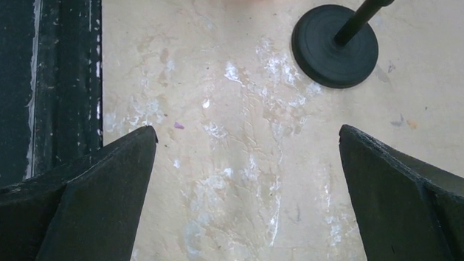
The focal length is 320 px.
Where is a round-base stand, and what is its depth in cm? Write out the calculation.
Position in the image: (338, 64)
Opposite edges: (301, 18), (368, 75)
Size in pixels = sqrt((368 - 301)^2 + (75 - 18)^2) = 88 px
True size: about 10.7 cm
Distance = focal length * true size / size in pixels = 320 * 10.7 / 88 = 38.9 cm
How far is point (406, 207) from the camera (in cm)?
8.6
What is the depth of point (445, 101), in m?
0.406
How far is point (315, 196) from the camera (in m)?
0.342
